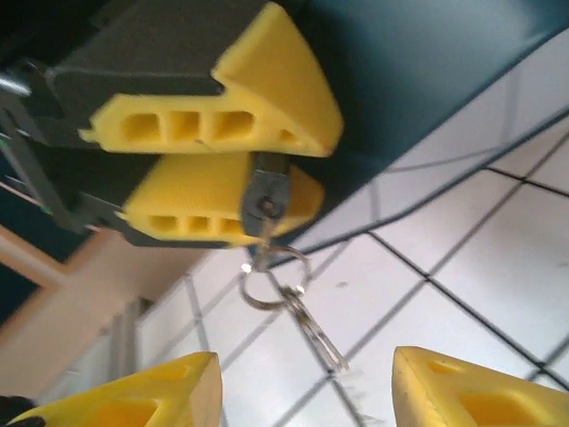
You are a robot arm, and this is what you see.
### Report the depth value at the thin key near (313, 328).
34.0cm.

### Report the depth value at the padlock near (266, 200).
11.8cm.

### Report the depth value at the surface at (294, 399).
31.2cm.

